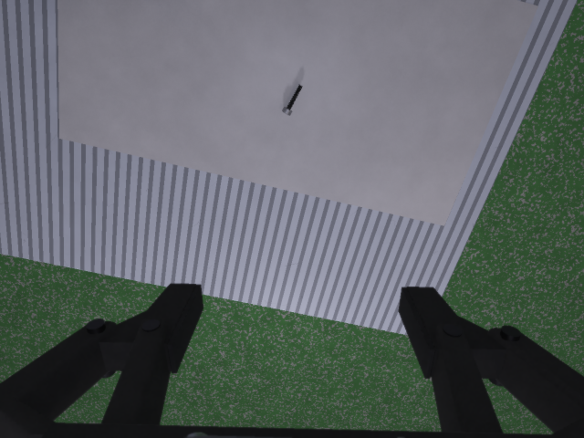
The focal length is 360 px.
Find the real distance, not the image one, between the spot at pixel column 118, row 17 and the bolt at column 290, row 104. (in cm) 17.6 centimetres
Find the real distance, not the image one, between the spot at pixel column 16, row 313 and the spot at pixel column 212, row 5. (in cm) 150.6 centimetres
Find the real distance, not the image one, between the spot at pixel column 120, row 243 and the spot at pixel column 370, row 5. (in cm) 36.1 centimetres
Find the real distance, not the image one, between the spot at pixel column 181, row 161 and the spot at pixel column 183, row 182. (in cm) 2.3 centimetres
How much distance separates the camera from the spot at pixel column 370, row 5? (in cm) 32.6 centimetres
Tell me how far into the scene the spot at pixel column 120, row 243 sits, measured from the camera. (in cm) 42.0 centimetres
